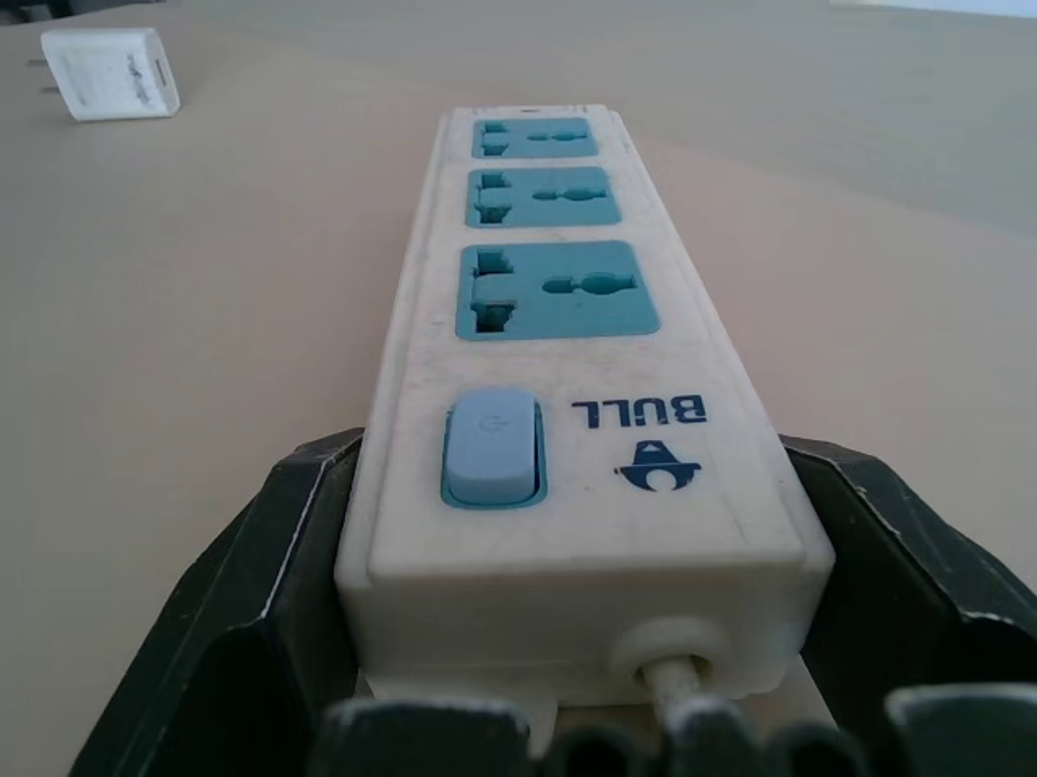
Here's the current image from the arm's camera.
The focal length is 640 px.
So how far is the grey-blue switch @ [493, 444] from the white charger @ [110, 76]? Use millimeters.

340 mm.

Estimate the grey-blue switch @ [493, 444]'s real width, not how big it looks in the image. Use millimeters.

11 mm.

Now determine: the white charger @ [110, 76] or the grey-blue switch @ [493, 444], which is farther from the camera?

The white charger.

